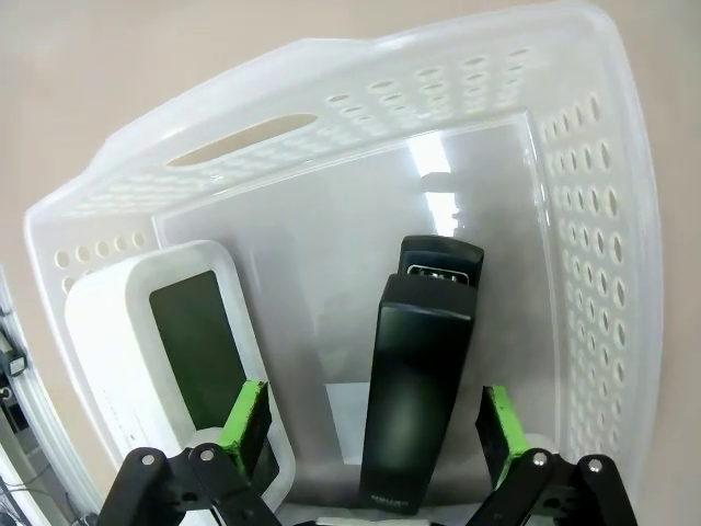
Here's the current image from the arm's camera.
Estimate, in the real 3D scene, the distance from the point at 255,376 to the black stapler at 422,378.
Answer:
~97 millimetres
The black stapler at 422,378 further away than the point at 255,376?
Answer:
nope
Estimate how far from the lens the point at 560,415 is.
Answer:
~164 millimetres
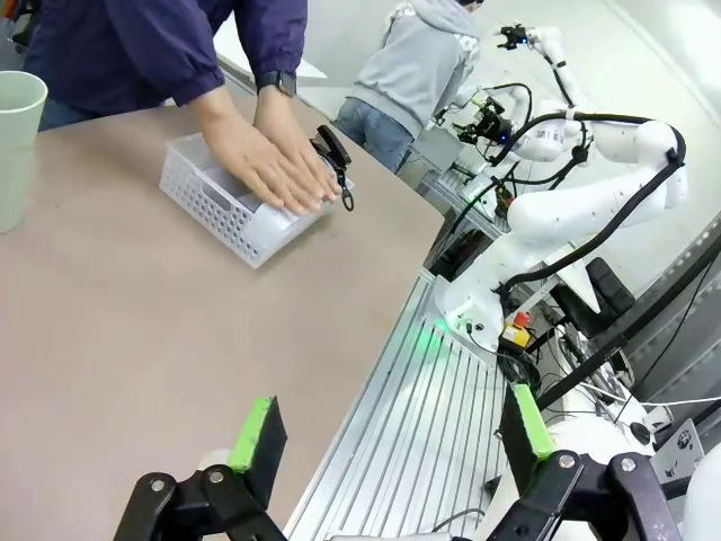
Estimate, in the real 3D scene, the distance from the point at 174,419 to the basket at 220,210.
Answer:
~284 millimetres
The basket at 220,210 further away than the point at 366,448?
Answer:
nope
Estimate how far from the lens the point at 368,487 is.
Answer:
~557 millimetres
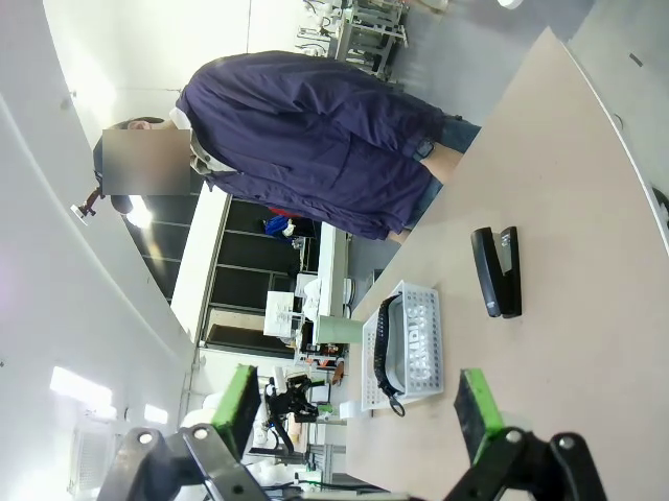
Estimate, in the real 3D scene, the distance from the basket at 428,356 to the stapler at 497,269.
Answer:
~256 millimetres
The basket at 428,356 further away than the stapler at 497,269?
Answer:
yep
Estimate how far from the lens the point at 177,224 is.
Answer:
~5017 millimetres
